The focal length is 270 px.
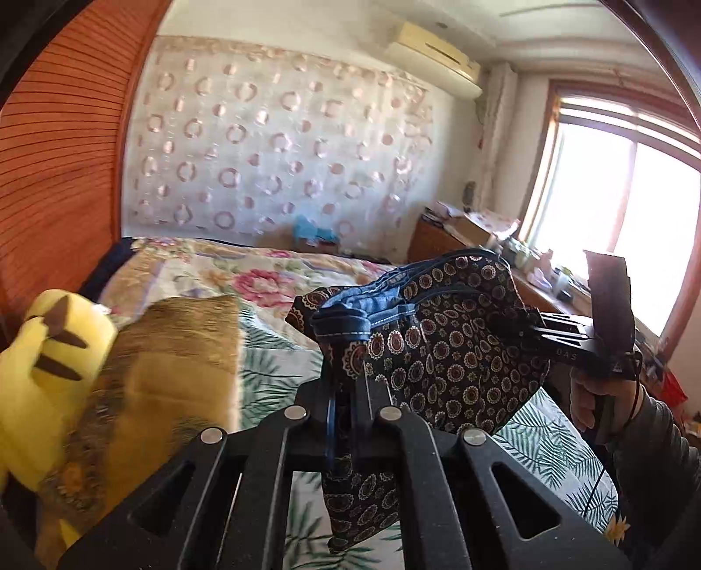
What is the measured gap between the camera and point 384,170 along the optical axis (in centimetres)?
188.0

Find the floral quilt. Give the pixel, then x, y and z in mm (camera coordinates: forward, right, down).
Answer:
[262,280], at (1017, -311, -58)

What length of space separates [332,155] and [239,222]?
81.1 cm

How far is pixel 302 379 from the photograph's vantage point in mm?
320

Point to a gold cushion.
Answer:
[175, 350]

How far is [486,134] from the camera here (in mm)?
1685

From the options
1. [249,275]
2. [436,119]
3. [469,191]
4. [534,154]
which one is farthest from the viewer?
[469,191]

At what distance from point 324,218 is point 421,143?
3.260 feet

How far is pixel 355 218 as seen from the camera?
201.8cm

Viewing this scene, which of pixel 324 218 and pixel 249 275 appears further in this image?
pixel 324 218

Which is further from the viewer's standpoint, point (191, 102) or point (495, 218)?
point (495, 218)

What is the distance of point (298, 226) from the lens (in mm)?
1877

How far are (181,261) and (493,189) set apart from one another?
220.4 cm

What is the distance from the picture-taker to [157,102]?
1.135m

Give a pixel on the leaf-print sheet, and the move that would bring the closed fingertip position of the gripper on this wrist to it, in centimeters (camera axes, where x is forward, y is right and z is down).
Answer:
(272, 373), offset (18.5, -8.6, 6.0)

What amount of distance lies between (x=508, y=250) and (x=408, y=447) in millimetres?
1966

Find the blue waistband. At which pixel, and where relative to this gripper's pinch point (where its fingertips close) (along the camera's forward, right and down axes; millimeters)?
[350,316], offset (-19, 3, -26)

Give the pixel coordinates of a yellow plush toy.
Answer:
(47,350)

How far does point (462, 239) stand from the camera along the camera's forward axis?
5.846ft

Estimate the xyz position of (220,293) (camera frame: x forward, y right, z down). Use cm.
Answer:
(86.5, -42.2, -0.6)

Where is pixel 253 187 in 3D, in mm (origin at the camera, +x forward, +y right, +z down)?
(1681, -613, -744)

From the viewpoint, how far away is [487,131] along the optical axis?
166.3cm
